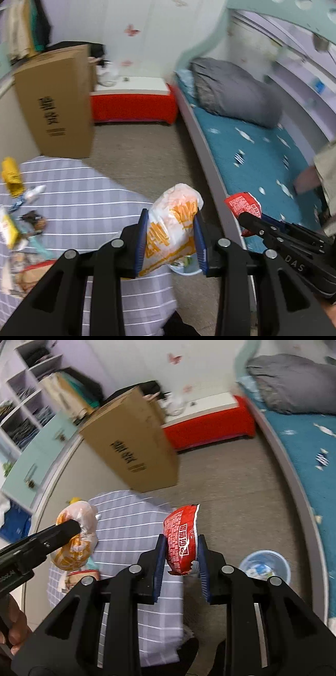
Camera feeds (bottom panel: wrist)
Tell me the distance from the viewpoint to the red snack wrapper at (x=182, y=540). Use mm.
111
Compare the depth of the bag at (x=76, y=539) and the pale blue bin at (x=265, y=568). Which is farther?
pale blue bin
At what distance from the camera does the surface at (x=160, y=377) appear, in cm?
111.4
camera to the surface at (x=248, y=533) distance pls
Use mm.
911
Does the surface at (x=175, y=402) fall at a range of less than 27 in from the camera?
No
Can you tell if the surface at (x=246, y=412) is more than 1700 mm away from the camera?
No
